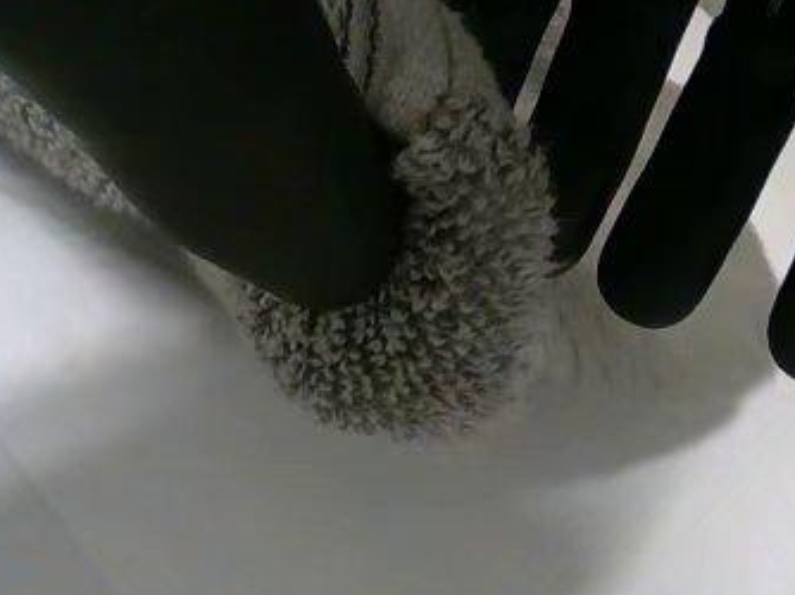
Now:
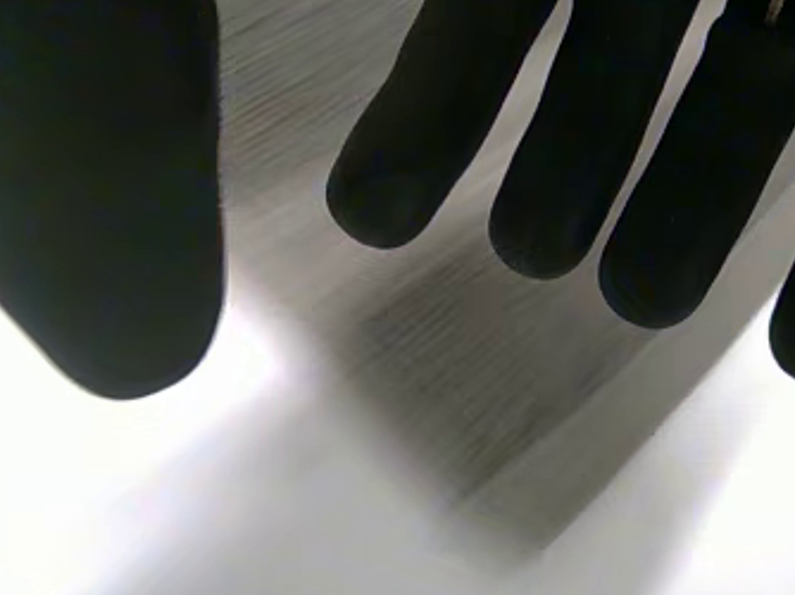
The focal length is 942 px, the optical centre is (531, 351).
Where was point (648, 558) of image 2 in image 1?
out of view
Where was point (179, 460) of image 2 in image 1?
out of view
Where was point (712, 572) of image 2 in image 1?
out of view
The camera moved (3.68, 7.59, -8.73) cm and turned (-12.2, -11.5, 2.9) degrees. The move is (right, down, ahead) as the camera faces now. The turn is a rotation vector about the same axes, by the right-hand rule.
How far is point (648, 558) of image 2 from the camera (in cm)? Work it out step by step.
Match in image 1: out of view, so can't triangulate
Depth ≈ 21.4 cm
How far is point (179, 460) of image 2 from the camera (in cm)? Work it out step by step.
Match in image 1: out of view, so can't triangulate
Depth ≈ 18.5 cm
